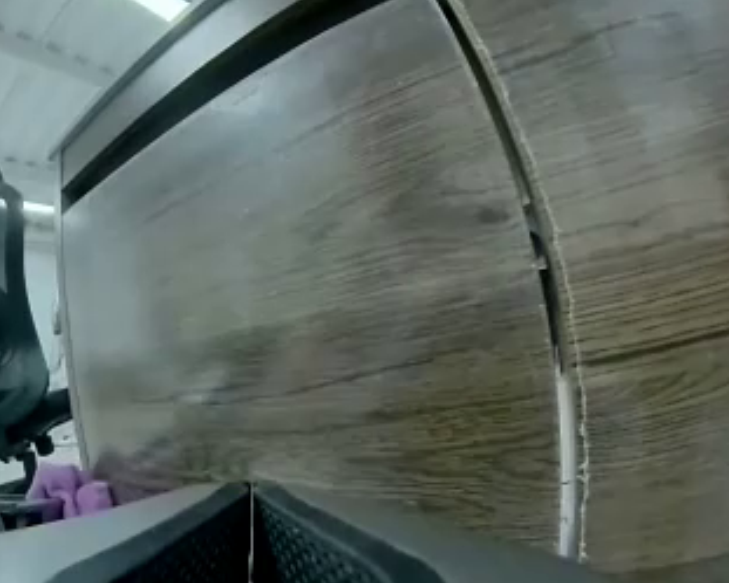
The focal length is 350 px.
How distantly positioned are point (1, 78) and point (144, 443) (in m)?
3.420

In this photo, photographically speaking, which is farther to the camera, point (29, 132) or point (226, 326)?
point (29, 132)

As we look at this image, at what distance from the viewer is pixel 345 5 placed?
0.593 feet

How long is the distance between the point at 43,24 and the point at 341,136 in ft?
9.887

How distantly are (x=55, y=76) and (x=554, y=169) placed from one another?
10.371 feet

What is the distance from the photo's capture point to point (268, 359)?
18.8cm

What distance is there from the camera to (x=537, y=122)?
150mm

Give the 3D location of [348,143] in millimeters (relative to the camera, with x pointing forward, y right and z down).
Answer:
(177, -6, -75)

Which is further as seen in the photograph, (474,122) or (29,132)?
(29,132)

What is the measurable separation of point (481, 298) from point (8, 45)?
3131mm

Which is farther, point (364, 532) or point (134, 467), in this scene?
point (134, 467)

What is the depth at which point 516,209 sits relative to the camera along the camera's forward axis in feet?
0.503

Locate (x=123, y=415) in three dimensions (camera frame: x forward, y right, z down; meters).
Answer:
(0.229, -0.189, 0.102)

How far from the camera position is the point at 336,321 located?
0.177 metres

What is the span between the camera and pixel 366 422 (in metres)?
0.170

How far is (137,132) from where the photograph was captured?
0.783 feet

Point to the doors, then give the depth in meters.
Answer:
(540, 251), 0.150 meters

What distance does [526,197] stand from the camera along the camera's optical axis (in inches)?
5.99
